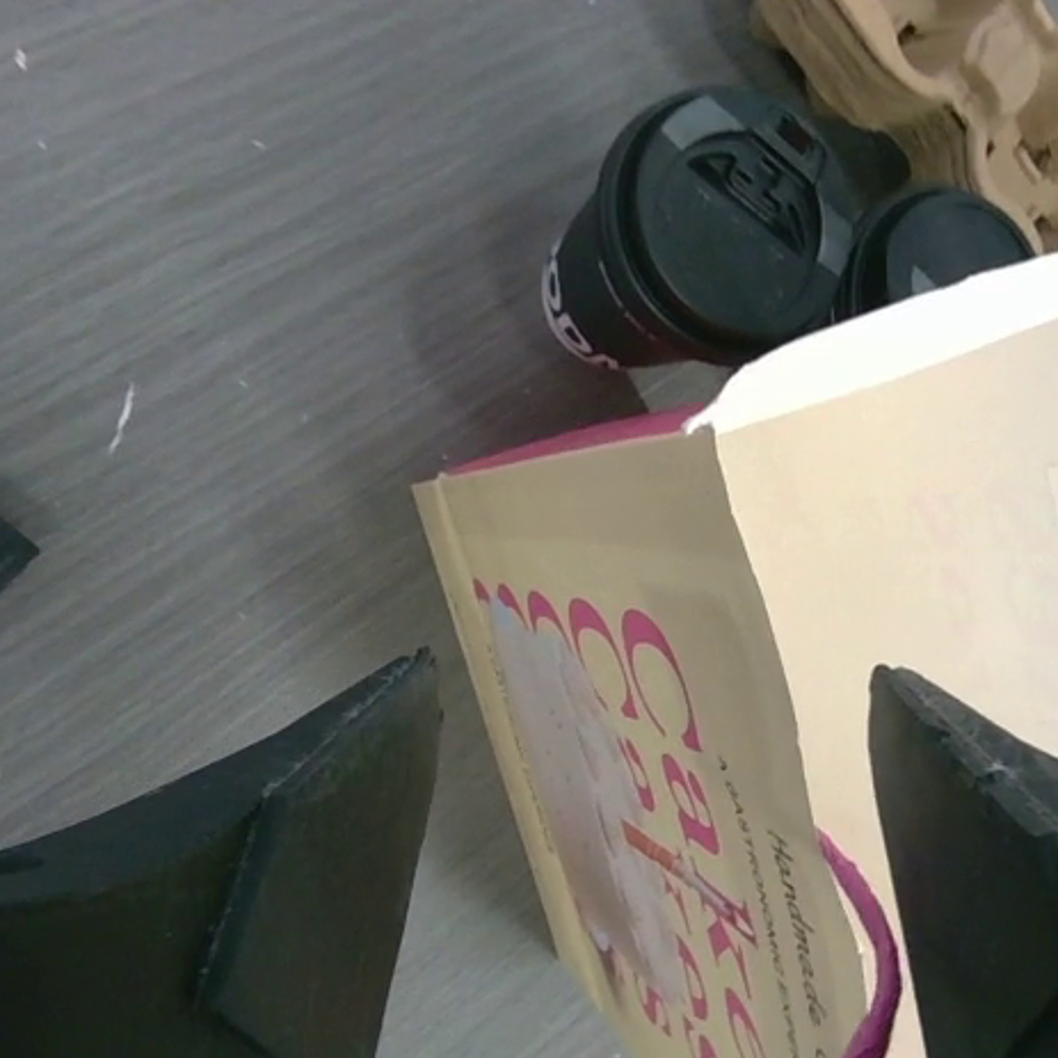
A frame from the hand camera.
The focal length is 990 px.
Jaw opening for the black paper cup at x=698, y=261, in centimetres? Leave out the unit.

9.6

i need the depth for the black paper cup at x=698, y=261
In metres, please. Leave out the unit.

0.310

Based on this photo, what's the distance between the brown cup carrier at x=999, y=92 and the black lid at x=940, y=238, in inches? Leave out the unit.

4.3

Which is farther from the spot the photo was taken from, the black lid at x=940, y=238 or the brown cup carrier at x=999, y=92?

brown cup carrier

